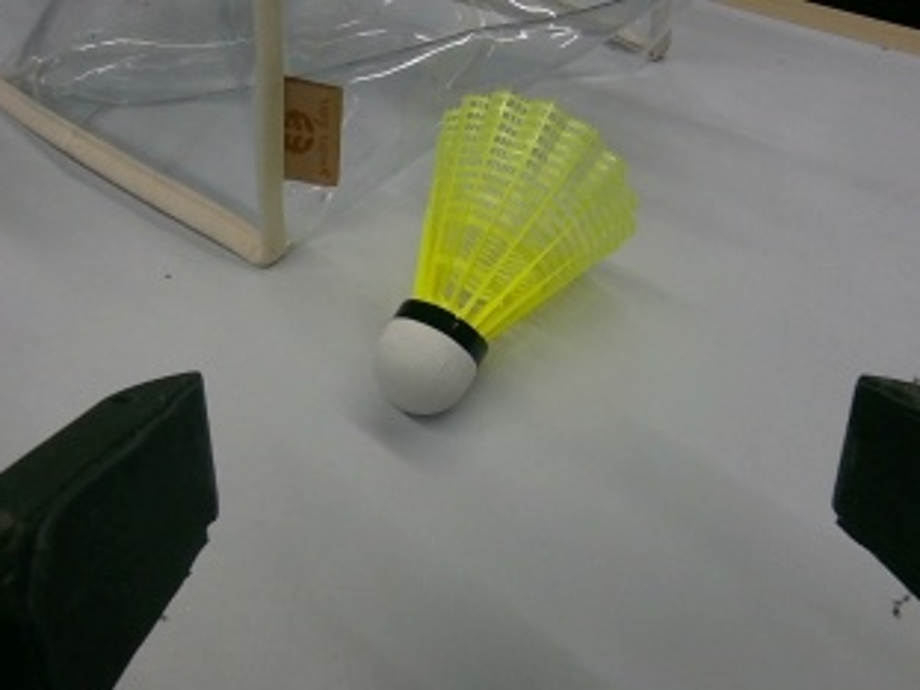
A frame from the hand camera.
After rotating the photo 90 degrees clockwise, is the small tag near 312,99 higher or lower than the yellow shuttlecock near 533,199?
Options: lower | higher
higher
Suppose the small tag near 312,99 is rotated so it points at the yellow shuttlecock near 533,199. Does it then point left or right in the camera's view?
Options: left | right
right
